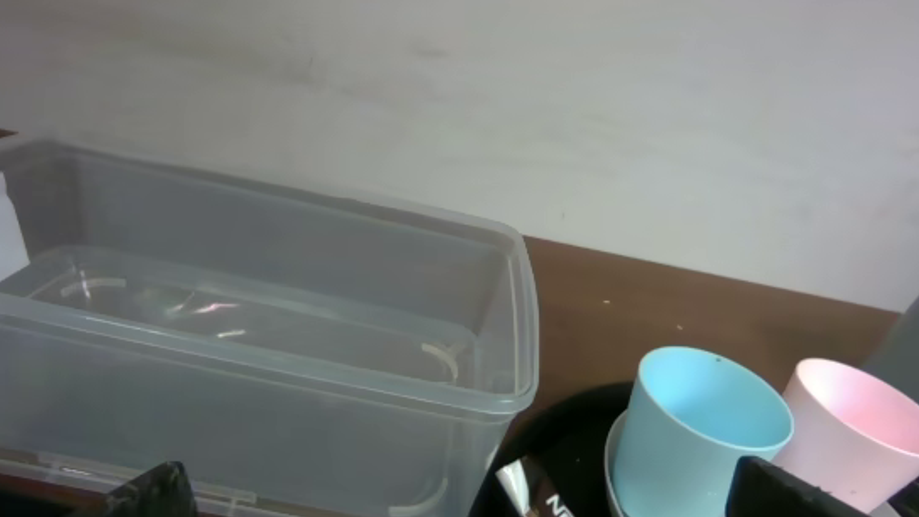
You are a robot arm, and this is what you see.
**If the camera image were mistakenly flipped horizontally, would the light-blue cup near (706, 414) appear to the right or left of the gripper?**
left

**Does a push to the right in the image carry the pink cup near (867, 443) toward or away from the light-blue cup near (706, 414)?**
away from

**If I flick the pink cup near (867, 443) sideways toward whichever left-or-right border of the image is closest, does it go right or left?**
right

